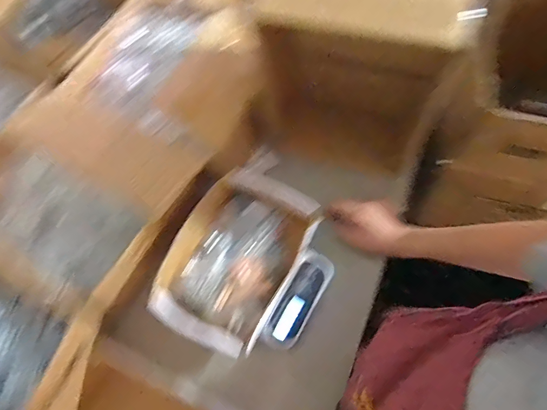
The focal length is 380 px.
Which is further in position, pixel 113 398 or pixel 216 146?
pixel 216 146

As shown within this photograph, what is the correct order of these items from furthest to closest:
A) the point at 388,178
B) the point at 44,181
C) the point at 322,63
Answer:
the point at 388,178
the point at 322,63
the point at 44,181

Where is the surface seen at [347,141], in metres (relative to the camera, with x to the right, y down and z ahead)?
(0.147, -0.126, 0.764)

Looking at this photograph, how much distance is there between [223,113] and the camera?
65.6 cm

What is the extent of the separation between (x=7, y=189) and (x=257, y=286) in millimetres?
413

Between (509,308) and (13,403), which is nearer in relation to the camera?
(509,308)

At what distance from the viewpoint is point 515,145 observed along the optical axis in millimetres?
580

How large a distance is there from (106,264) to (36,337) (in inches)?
5.34

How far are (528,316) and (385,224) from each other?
1.078ft

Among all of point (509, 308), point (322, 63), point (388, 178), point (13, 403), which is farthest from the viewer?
point (388, 178)

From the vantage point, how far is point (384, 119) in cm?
69.4

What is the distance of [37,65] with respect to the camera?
2.684ft

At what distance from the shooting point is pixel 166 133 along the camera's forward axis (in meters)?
0.66

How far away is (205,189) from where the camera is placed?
0.68 m

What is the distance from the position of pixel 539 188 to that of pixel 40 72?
100.8 centimetres

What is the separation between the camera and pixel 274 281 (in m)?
0.56

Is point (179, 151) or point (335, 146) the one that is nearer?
point (179, 151)

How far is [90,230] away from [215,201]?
21.1cm

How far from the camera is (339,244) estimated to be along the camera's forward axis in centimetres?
68.6

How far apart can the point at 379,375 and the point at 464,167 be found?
475 millimetres

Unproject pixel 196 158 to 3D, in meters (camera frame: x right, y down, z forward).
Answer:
(-0.134, -0.081, 0.670)

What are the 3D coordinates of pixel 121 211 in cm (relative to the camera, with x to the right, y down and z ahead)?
(-25.4, 1.0, 64.0)

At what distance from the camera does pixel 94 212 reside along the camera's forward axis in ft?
2.06
